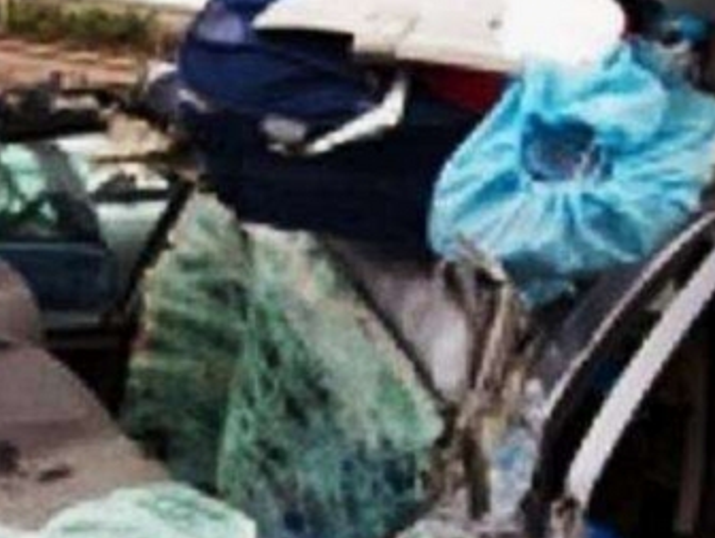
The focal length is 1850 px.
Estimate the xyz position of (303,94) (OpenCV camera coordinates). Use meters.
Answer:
(-0.08, -0.27, 2.82)

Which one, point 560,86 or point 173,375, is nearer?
point 560,86

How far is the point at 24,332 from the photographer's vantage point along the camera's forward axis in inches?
134

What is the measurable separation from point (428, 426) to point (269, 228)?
0.65 metres

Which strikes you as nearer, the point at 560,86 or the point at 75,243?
the point at 560,86

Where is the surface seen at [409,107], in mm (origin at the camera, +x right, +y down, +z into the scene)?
(77, -239, 2741)

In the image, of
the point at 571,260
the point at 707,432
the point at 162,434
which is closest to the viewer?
the point at 571,260

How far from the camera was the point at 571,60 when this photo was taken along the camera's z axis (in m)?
2.59

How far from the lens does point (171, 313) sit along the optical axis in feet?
12.1

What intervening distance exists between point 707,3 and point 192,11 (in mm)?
917

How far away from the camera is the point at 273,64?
2832mm

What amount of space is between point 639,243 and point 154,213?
2.68 metres

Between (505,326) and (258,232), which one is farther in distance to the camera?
(258,232)

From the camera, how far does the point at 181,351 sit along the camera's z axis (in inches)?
143

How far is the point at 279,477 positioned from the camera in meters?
3.08

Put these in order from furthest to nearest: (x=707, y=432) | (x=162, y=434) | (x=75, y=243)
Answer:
(x=75, y=243) > (x=162, y=434) > (x=707, y=432)

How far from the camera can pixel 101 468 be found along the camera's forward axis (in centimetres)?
292

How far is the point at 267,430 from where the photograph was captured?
3.19m

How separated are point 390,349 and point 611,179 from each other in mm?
497

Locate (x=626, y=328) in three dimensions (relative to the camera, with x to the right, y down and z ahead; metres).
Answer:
(0.38, 0.08, 2.59)

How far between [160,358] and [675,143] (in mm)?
1401

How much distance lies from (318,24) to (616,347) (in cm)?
67

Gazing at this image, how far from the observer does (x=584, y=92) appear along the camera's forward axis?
8.21 ft
